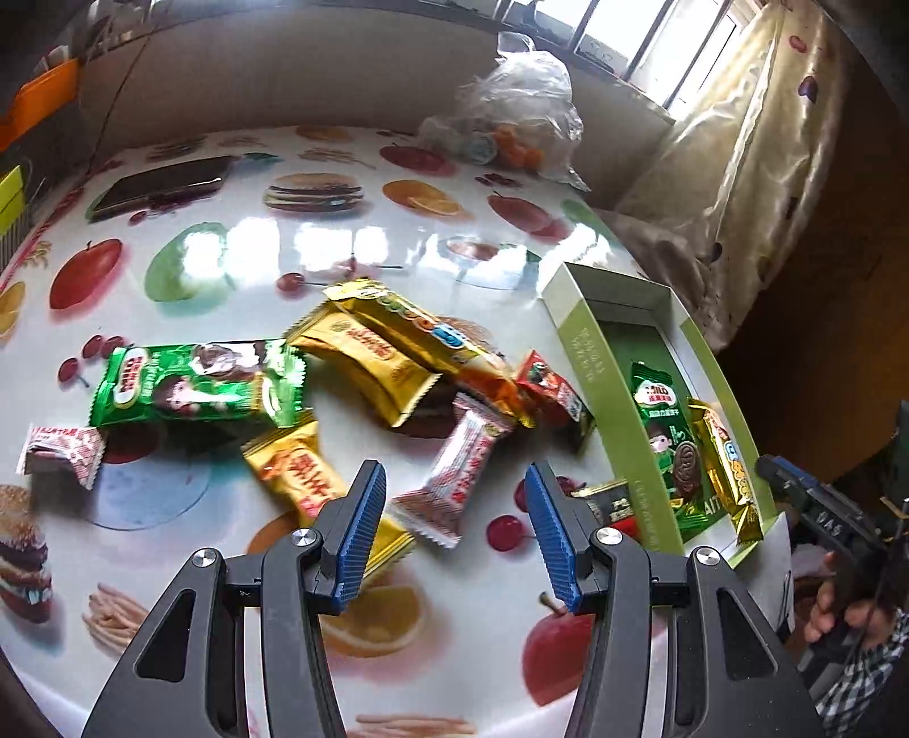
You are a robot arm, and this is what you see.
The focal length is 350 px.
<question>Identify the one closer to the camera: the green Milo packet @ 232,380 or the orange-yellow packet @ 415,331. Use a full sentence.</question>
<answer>Between the orange-yellow packet @ 415,331 and the green Milo packet @ 232,380, the nearer to the camera turns out to be the green Milo packet.</answer>
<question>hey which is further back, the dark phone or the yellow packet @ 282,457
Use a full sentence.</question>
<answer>Between the dark phone and the yellow packet @ 282,457, the more distant from the lens is the dark phone.</answer>
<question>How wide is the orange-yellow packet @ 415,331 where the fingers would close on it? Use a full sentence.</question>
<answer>A grasp on the orange-yellow packet @ 415,331 requires a jaw opening of about 2.5 cm.</answer>
